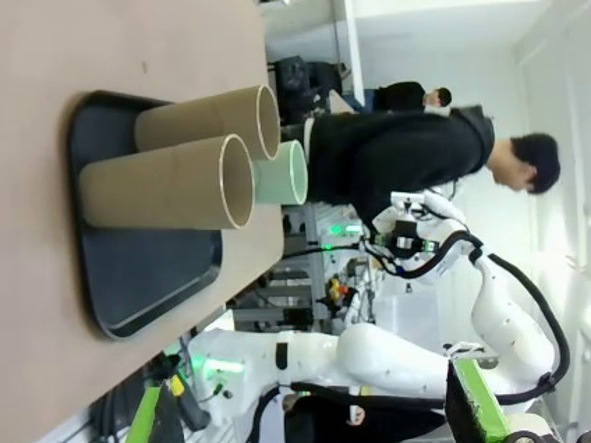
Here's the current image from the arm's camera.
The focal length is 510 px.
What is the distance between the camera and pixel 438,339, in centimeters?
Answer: Roughly 244.3 cm
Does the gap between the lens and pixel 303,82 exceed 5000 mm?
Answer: No
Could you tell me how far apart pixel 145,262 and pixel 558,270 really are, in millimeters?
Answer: Roughly 4856 mm
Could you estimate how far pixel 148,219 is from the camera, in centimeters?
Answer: Roughly 45.1 cm
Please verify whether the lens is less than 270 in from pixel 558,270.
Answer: Yes
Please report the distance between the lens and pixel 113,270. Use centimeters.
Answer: Roughly 51.7 cm
